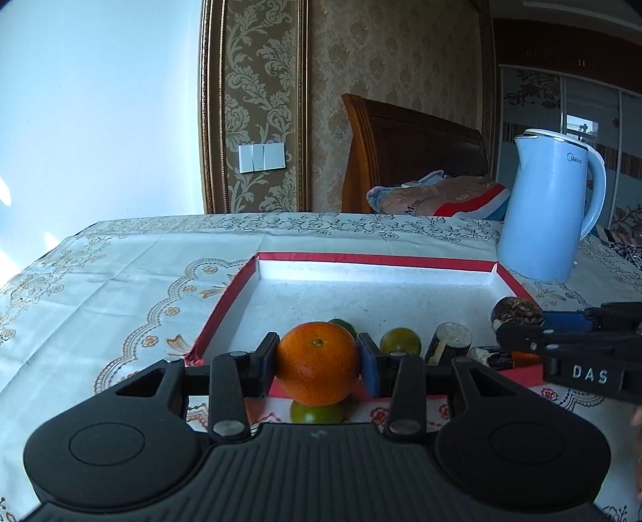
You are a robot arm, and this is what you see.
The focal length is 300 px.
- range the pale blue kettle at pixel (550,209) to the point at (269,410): 18.0 in
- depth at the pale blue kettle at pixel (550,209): 13.7 in
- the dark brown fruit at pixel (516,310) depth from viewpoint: 7.2 in
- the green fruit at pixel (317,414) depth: 6.7 in
